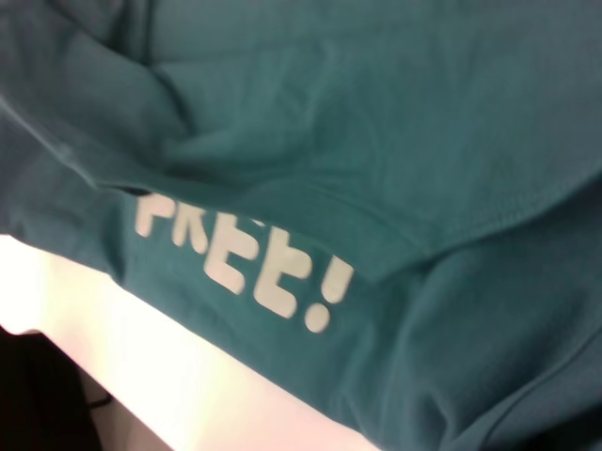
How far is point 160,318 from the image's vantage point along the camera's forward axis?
35.7cm

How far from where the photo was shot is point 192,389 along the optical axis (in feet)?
1.091

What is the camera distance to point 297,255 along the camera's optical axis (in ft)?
0.931

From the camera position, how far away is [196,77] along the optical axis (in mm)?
346

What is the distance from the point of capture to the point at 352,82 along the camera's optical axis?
27.3 centimetres

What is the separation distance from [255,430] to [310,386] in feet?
0.169

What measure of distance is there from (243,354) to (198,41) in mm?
194

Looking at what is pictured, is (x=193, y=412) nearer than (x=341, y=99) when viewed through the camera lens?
No

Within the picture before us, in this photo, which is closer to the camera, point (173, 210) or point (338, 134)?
point (338, 134)

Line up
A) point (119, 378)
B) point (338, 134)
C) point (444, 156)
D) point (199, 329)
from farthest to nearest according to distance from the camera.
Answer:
point (119, 378)
point (199, 329)
point (338, 134)
point (444, 156)

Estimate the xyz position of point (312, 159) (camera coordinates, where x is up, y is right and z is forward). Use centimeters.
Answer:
(3.5, 0.3, 29.0)

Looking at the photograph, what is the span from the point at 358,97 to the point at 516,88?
73 mm

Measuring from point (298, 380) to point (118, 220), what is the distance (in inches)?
7.22

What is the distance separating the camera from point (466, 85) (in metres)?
0.242

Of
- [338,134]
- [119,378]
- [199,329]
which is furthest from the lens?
[119,378]

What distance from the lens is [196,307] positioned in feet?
1.081

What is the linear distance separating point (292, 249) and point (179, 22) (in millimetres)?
181

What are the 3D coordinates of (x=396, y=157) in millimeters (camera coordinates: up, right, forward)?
(32, 41, 260)

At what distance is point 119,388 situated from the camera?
0.377 metres

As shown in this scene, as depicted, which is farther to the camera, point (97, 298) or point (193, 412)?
point (97, 298)

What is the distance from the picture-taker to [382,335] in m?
0.248

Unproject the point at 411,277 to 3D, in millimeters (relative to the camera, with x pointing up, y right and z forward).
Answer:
(-21, 45, 244)

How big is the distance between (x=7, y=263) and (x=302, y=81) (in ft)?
1.147
